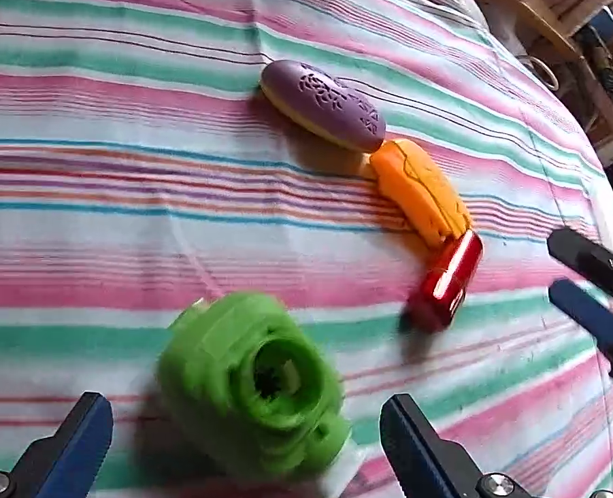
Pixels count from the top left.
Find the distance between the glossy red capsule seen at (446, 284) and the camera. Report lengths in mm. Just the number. 202
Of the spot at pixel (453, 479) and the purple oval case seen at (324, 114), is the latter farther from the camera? Yes.
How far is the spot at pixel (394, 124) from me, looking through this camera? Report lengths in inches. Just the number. 10.6
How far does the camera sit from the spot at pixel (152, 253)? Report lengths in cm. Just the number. 15.2
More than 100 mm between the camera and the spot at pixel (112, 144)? Yes.
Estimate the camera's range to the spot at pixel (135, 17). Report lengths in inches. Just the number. 7.6
